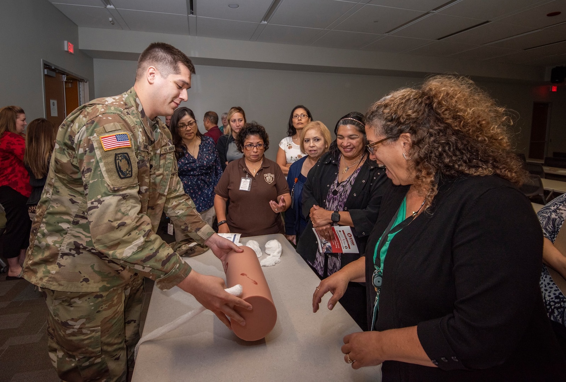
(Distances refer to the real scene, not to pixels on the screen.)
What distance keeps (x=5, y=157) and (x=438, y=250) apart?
3765mm

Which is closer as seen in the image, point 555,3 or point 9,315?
point 9,315

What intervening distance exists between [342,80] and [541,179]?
465cm

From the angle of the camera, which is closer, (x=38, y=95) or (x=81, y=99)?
(x=38, y=95)

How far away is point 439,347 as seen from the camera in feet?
2.40

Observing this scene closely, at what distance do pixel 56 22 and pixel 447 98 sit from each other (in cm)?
551

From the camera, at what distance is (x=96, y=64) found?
237 inches

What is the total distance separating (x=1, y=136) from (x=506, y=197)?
3.91 meters

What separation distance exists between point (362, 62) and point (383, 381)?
709 centimetres

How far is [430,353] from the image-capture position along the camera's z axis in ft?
2.43

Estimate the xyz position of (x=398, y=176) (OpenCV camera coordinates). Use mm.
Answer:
(352, -45, 963)

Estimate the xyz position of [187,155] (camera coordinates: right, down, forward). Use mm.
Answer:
(-920, -346, 3035)

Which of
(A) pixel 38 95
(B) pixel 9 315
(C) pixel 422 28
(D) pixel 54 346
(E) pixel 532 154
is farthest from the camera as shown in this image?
(E) pixel 532 154

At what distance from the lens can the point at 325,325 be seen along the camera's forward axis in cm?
113

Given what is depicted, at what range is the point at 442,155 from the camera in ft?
2.64

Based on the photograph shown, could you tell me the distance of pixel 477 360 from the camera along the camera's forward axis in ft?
2.33

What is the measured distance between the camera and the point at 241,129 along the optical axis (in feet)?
8.61

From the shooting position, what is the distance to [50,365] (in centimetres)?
202

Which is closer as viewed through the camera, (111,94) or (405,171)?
(405,171)

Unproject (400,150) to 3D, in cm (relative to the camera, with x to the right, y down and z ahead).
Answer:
(34, -12, 91)

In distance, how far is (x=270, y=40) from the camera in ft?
20.0

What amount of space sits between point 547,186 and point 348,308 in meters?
4.13

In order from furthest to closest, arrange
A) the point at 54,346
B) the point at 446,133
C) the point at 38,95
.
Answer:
1. the point at 38,95
2. the point at 54,346
3. the point at 446,133
